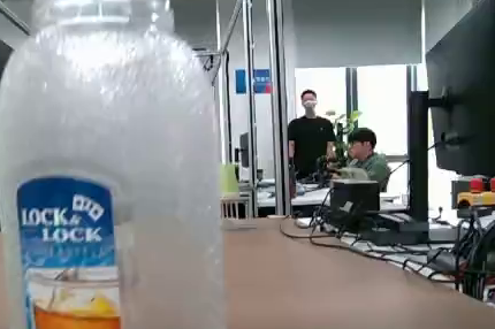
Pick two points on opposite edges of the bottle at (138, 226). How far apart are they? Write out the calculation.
Physical span ≈ 8.0 cm
Edges: (4, 232), (219, 223)
Apparent span = √((219 − 4)² + (232 − 223)²) = 215 px
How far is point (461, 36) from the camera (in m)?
0.88
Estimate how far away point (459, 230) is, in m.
0.65
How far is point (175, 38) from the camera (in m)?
0.17
